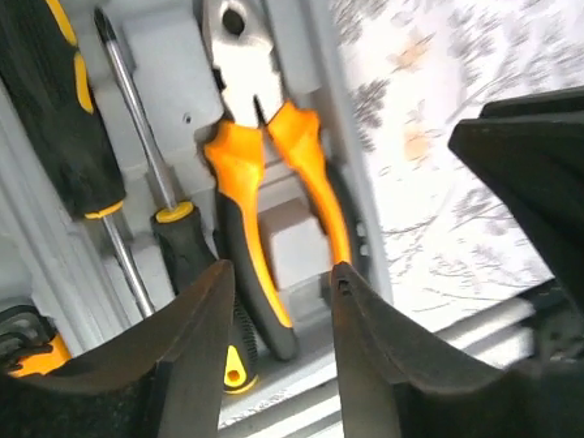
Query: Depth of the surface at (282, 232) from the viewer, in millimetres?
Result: 212 mm.
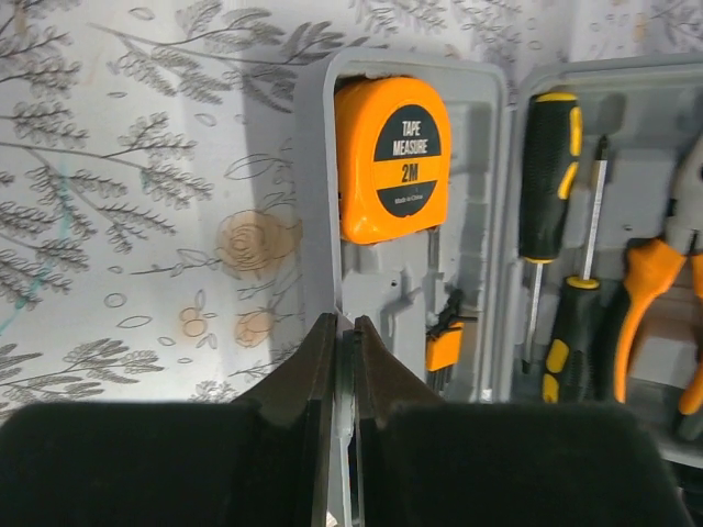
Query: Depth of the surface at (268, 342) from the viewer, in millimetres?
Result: 196 mm.
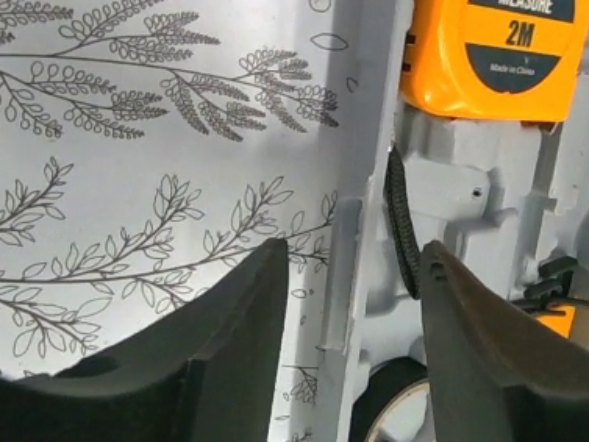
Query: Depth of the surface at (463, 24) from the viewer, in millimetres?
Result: 146 mm.
